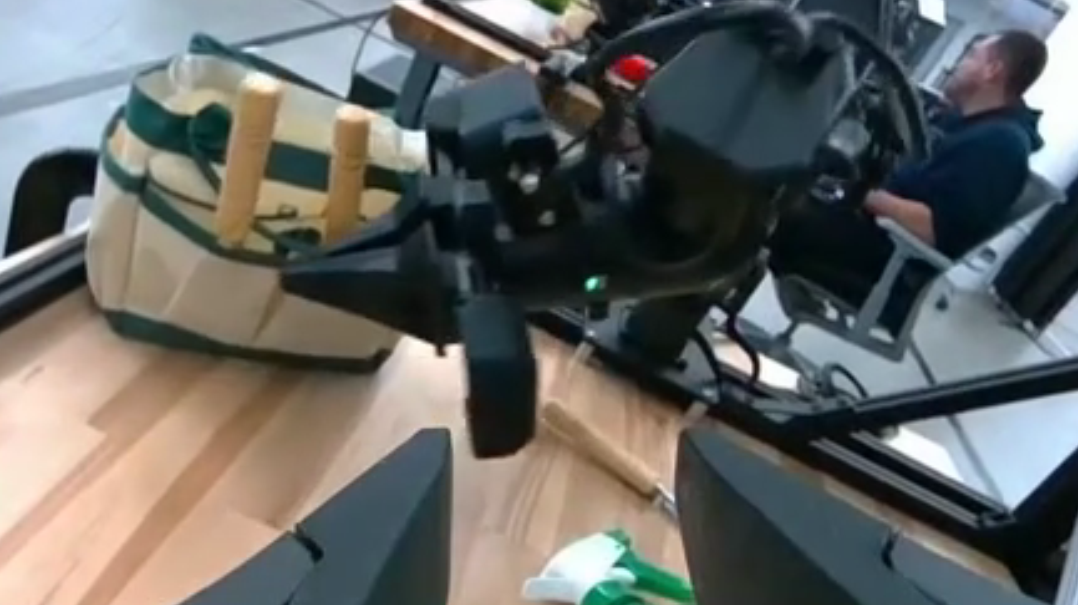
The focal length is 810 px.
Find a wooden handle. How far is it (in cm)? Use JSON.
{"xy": [255, 105], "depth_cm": 38.9}
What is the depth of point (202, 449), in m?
0.42
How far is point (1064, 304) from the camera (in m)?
5.04
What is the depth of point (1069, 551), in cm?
66.2
